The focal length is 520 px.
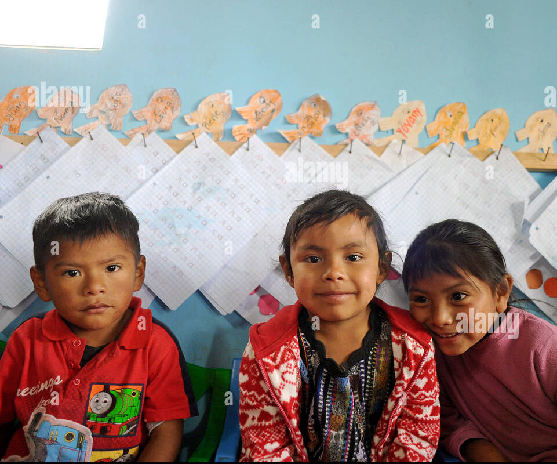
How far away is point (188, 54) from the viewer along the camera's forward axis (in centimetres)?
133

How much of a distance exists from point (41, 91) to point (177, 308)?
2.11 feet

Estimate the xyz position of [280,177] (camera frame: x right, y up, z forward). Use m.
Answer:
(0.01, 0.14, 1.27)

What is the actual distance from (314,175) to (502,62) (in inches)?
23.0

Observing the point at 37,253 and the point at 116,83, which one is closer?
the point at 37,253

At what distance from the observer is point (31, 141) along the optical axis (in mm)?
1313

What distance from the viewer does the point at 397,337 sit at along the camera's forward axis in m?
0.98

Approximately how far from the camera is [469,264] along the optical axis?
986 millimetres

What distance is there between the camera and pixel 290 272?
3.33 ft

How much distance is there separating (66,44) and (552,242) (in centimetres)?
134

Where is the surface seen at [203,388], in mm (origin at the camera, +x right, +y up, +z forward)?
(-168, -354, 1218)

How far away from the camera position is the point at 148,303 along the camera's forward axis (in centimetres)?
127

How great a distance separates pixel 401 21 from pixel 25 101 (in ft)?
3.23

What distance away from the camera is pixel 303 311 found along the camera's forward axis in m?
1.04

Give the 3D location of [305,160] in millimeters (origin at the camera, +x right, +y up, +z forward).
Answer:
(68, 178, 1274)

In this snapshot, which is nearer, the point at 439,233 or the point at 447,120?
the point at 439,233

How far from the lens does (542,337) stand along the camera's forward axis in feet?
3.28

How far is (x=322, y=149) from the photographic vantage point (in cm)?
127

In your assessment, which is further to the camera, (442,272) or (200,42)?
(200,42)

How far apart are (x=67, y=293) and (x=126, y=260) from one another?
0.39ft

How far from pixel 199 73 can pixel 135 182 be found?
1.04 ft
